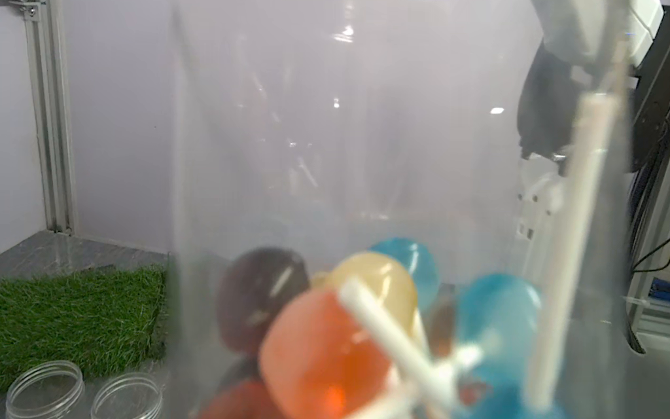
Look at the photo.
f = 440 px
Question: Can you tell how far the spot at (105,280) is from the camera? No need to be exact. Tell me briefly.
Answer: 26 in.

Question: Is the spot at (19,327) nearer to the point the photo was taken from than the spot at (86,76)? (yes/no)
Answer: Yes.

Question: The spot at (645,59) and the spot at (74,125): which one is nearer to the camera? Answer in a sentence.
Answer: The closer one is the spot at (645,59).

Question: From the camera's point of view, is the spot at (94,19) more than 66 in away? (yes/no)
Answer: No.

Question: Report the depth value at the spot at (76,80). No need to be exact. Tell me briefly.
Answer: Estimated at 31 in.

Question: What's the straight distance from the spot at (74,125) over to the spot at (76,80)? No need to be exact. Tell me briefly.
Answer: About 3 in.

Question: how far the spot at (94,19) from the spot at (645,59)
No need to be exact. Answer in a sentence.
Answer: The distance is about 31 in.

